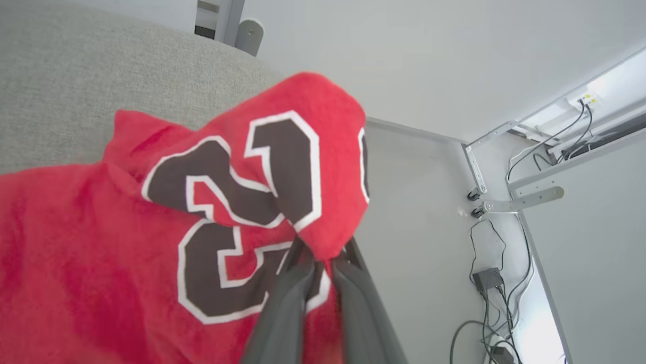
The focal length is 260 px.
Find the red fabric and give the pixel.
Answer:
[83,269]

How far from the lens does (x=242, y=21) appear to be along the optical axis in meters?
0.465

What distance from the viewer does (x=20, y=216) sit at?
5.10 inches

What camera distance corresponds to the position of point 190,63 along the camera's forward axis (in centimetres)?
27.8

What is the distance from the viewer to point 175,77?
26.9 cm

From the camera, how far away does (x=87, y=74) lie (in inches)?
8.68

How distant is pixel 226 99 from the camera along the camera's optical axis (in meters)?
0.283

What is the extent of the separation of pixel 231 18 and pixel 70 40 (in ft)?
0.932

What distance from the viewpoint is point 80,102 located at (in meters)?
0.206

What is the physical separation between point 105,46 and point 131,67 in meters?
0.032

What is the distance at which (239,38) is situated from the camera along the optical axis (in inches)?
19.34

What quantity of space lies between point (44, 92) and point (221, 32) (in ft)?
1.129

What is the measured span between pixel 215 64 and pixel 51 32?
5.61 inches

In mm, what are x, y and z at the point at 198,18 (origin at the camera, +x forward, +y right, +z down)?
(438, -210, -277)

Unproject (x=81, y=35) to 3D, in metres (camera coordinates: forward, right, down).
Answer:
(0.234, -0.227, -0.138)
